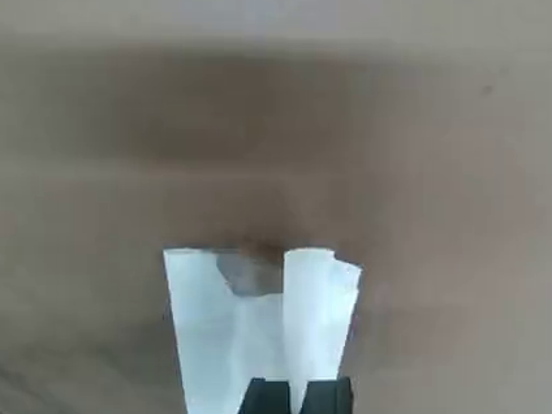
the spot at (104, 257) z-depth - 18.0 cm
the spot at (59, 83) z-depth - 15.8 cm
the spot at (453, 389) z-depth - 20.8 cm
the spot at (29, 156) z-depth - 16.6 cm
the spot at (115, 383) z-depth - 20.2 cm
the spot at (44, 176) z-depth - 16.9 cm
